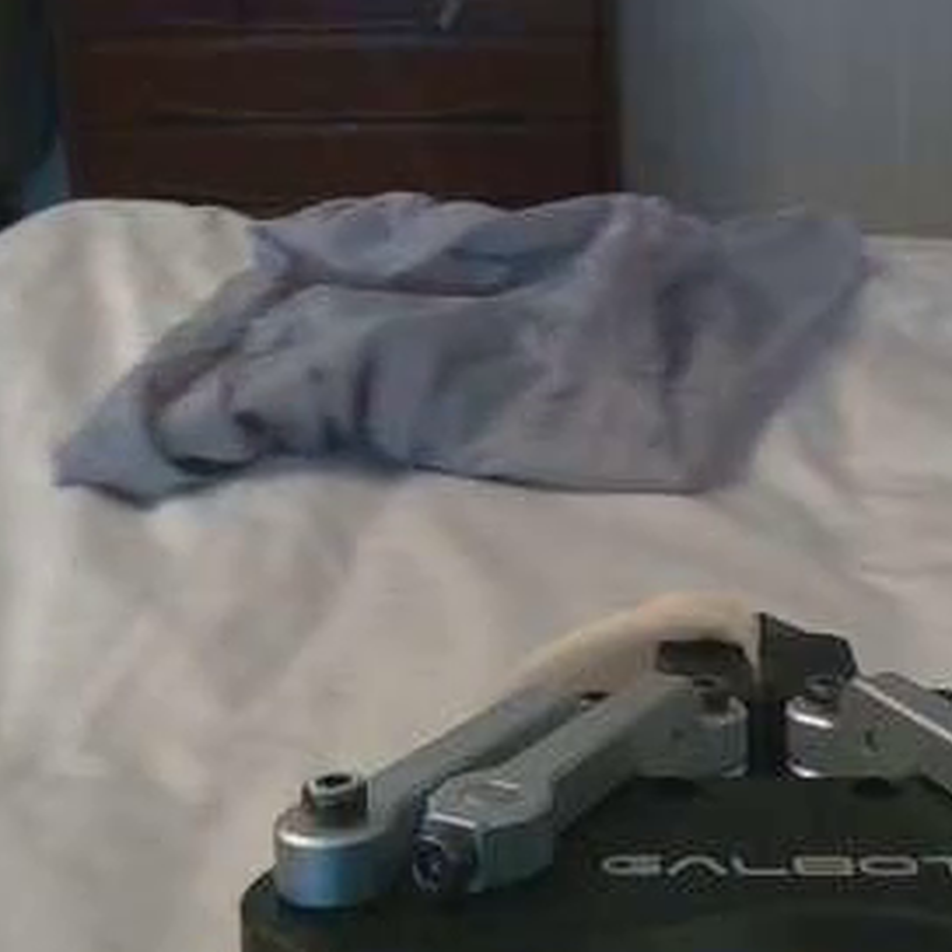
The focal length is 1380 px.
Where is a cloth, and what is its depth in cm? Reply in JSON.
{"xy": [589, 341], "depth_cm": 89.2}
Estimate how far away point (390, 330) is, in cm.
82.5
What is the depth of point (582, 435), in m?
0.83
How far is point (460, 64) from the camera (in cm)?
276.7
